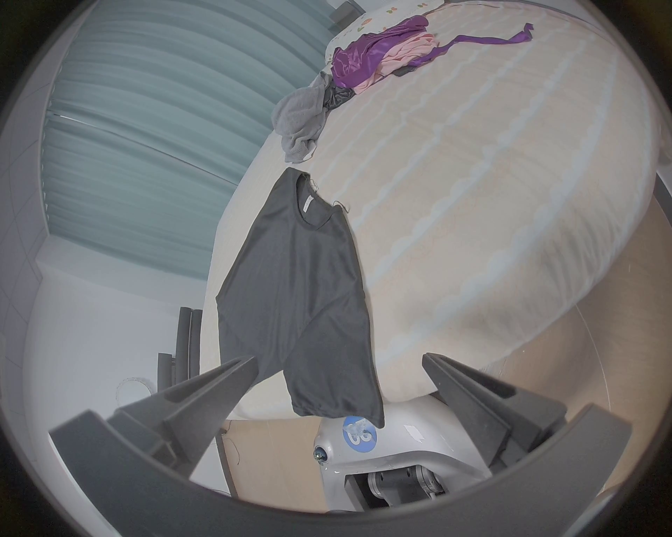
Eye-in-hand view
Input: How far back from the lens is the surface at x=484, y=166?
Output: 0.132m.
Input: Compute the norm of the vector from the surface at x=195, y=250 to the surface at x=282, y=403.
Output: 2.367m.
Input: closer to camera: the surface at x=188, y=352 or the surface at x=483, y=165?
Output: The surface at x=483, y=165.
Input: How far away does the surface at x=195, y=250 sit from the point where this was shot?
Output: 1.891m.
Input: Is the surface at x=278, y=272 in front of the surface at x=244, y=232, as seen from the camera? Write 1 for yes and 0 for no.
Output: 1
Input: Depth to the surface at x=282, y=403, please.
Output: 0.252m.
